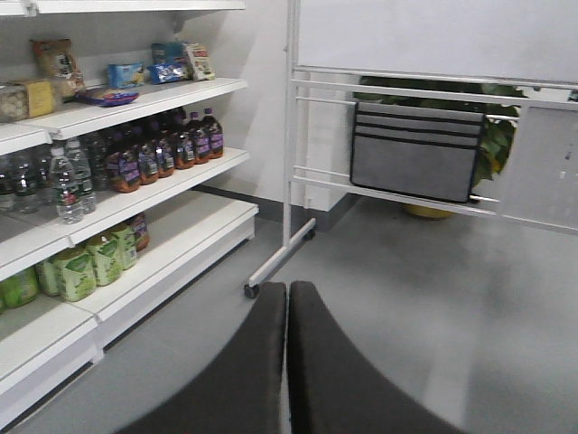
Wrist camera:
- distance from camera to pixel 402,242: 1.83 m
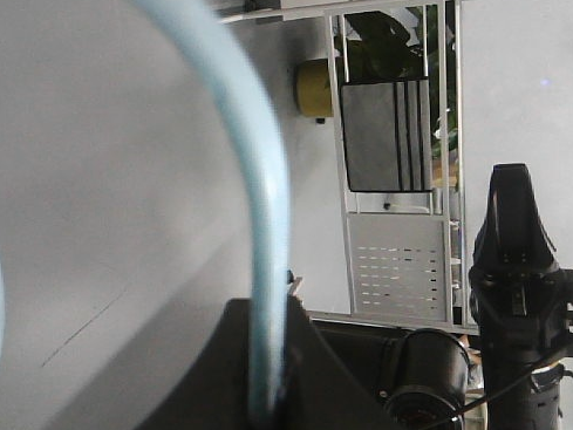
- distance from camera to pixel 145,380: 1.61 m
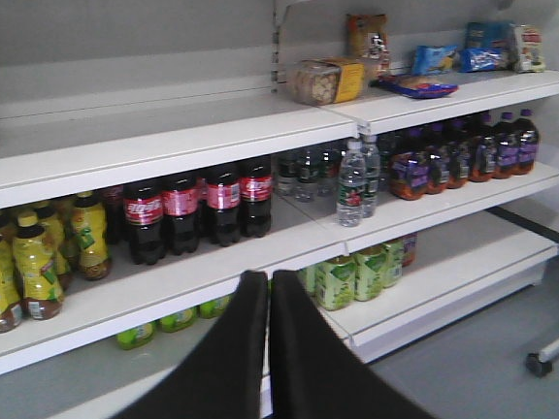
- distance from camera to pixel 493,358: 1.42 m
